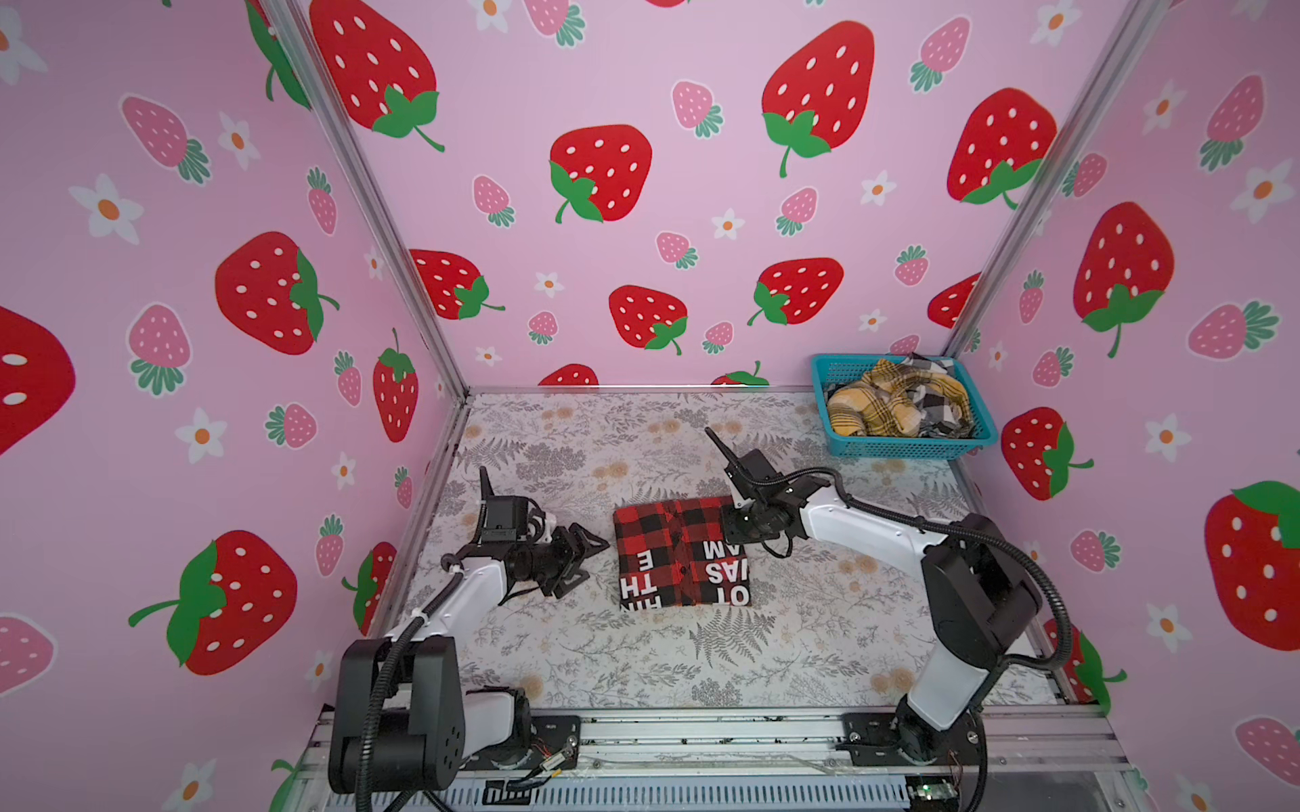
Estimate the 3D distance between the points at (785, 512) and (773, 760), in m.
0.392
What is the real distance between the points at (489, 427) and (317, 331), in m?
0.427
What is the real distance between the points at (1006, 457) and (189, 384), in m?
1.320
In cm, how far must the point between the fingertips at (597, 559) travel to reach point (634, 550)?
7.8
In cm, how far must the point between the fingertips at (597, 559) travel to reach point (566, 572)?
9.7
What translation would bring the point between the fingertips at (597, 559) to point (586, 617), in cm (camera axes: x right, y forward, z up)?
-2.1, 0.5, -10.5
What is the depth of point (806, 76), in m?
0.767
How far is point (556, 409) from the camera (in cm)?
120.5
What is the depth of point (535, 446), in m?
1.129
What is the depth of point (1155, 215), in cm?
70.0
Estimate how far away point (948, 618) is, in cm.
48.9
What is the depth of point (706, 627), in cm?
86.9
